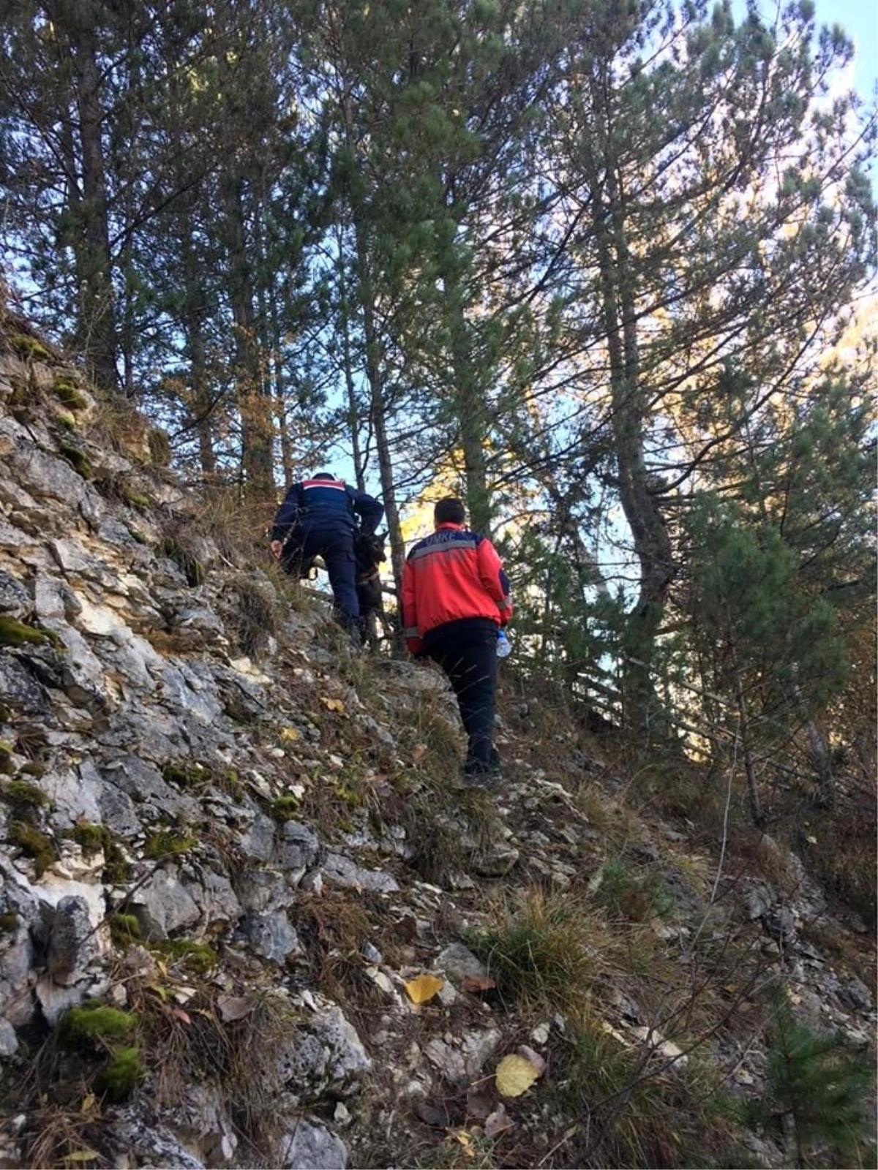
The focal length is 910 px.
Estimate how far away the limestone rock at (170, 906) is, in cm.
308.2
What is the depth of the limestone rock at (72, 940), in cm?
258.0
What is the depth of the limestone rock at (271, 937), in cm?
332.8
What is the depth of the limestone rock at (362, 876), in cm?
406.6
